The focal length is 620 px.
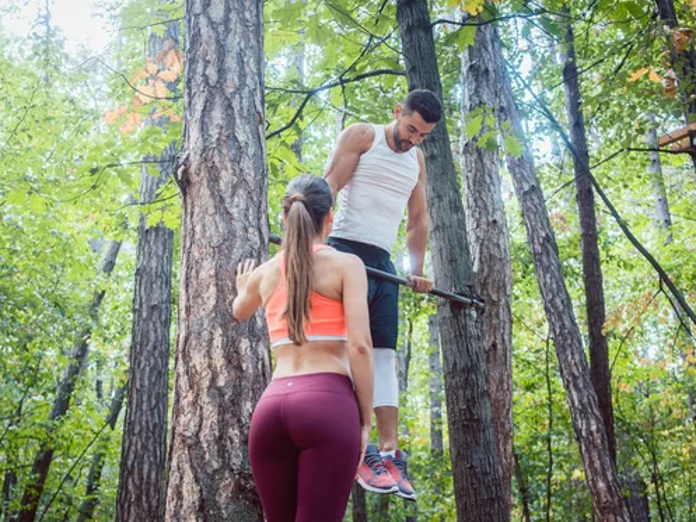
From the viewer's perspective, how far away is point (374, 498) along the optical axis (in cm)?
1573

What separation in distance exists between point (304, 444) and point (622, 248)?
2078 centimetres

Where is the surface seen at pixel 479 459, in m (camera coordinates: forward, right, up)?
(3.29, 0.69, -1.04)

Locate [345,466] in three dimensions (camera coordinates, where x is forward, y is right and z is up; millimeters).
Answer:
(2131, -10, -706)

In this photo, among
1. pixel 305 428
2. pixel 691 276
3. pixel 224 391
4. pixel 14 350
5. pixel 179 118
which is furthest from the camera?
pixel 691 276

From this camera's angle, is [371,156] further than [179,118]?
No

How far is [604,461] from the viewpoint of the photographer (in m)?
6.76

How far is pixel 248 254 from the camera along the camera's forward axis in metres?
2.75

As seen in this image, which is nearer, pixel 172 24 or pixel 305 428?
pixel 305 428

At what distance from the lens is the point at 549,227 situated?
743cm

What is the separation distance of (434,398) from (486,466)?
45.5 ft

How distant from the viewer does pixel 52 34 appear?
345 inches

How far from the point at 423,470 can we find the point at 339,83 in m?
10.7

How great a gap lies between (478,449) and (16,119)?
7.06 metres

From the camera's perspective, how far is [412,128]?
11.3ft

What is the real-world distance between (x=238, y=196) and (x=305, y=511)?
4.55 ft

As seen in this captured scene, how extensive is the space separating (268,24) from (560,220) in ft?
41.6

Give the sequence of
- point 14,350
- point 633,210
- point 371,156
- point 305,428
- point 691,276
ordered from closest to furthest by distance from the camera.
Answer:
point 305,428, point 371,156, point 14,350, point 691,276, point 633,210

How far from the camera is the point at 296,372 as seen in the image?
7.34 ft

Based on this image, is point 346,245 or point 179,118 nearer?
point 346,245

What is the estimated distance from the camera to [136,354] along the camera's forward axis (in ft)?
22.6

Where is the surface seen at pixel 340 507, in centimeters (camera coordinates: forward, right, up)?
(216, -2, -86)

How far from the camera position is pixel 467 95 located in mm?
6258
